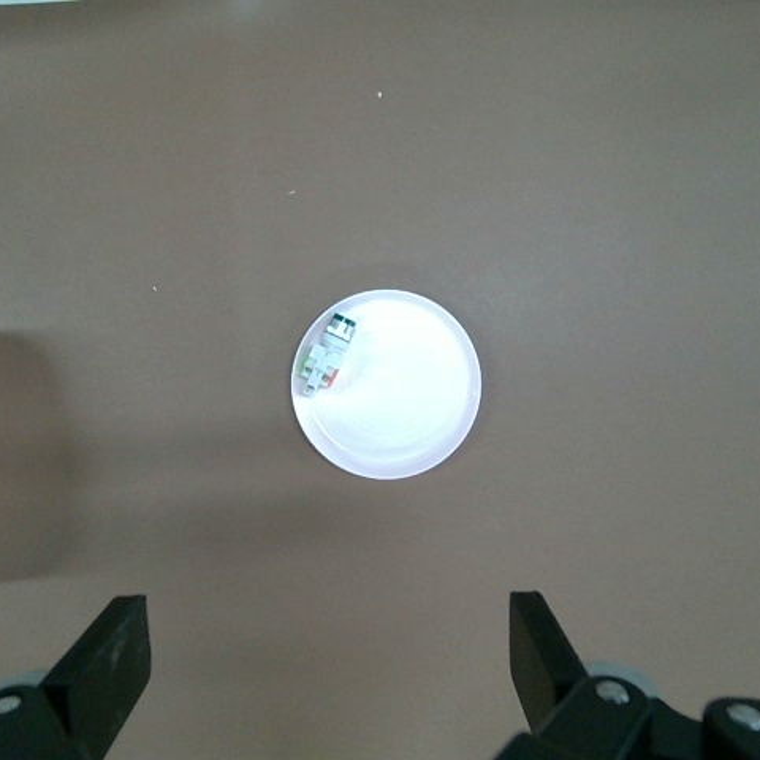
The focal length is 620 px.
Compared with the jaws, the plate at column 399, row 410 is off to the right.
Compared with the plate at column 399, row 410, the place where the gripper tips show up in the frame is lower.
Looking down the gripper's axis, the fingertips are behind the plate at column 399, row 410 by 44.7 cm.
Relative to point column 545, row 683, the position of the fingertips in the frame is higher.
